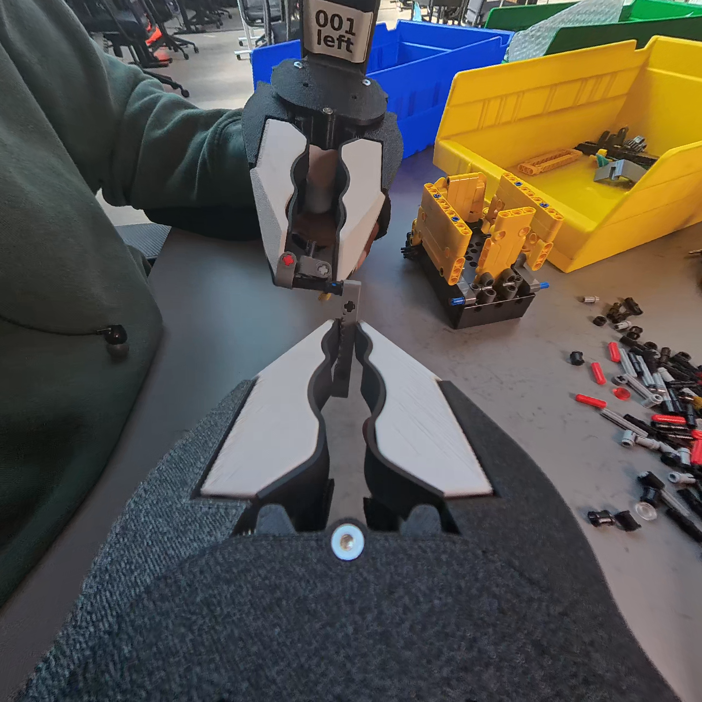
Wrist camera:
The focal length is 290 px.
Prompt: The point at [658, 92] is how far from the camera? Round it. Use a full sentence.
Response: The point at [658, 92] has a depth from the camera of 0.35 m.

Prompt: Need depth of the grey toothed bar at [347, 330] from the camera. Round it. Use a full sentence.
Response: The distance between the lens and the grey toothed bar at [347, 330] is 0.14 m.

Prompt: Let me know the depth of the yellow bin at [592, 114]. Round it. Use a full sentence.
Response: Relative to the camera, the yellow bin at [592, 114] sits at a depth of 0.38 m.

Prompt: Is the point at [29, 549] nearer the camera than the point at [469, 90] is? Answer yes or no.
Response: Yes.

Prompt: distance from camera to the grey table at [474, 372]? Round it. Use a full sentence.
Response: The estimated depth of the grey table at [474, 372] from the camera is 0.21 m.

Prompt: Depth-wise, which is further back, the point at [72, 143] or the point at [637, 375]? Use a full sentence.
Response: Measured from the camera, the farther of the point at [72, 143] and the point at [637, 375] is the point at [72, 143].

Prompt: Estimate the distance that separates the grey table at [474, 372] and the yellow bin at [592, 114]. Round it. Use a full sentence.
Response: A string stretched from the grey table at [474, 372] to the yellow bin at [592, 114] would measure 0.42 m.

